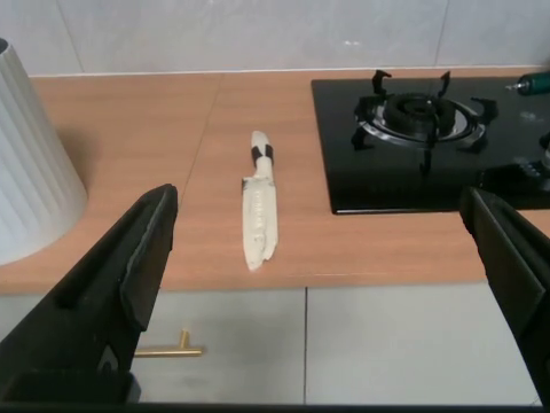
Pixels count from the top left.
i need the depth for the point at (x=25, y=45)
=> approx. 824 millimetres
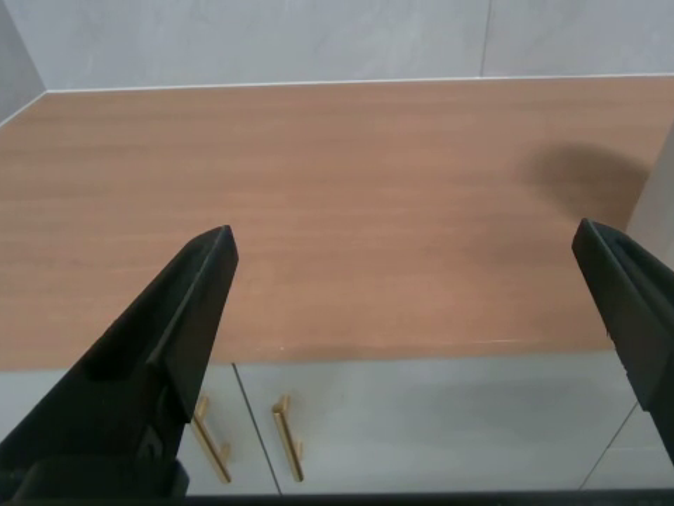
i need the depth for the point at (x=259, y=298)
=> approx. 412 millimetres
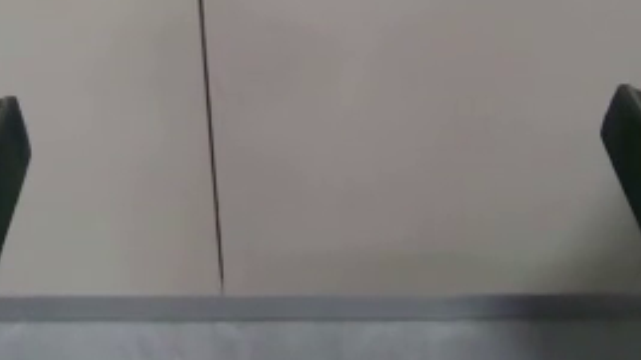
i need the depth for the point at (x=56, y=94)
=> approx. 609 millimetres
